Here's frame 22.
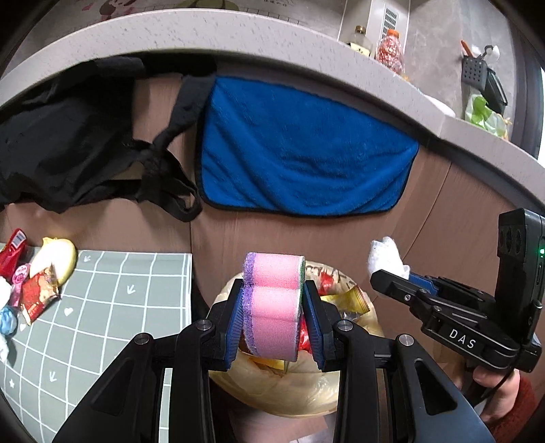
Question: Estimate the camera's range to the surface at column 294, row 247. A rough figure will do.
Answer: 358 millimeters

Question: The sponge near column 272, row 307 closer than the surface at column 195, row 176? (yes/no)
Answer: yes

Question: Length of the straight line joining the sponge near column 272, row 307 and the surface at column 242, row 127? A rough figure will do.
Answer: 196 millimeters

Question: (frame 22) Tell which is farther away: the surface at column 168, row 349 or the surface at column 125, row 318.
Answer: the surface at column 125, row 318

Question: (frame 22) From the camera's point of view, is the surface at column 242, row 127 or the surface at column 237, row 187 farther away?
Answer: the surface at column 237, row 187

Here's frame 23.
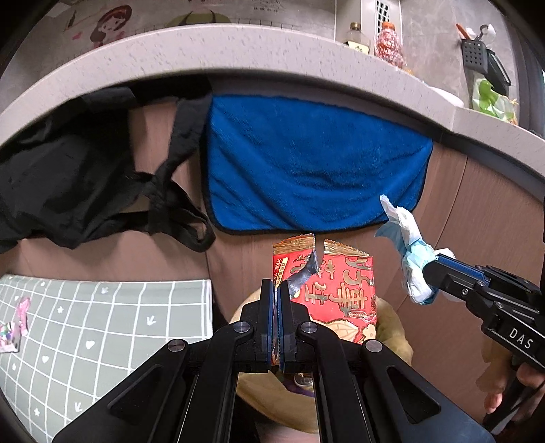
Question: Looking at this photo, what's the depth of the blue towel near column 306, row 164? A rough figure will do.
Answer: 235 millimeters

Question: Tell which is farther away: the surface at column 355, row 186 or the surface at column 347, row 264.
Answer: the surface at column 355, row 186

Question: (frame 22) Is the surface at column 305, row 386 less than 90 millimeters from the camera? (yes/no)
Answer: no

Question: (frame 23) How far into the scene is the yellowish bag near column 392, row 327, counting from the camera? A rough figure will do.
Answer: 241 millimeters

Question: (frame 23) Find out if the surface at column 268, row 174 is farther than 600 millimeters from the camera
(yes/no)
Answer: no

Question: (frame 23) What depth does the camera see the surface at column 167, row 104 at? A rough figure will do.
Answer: 171 millimeters

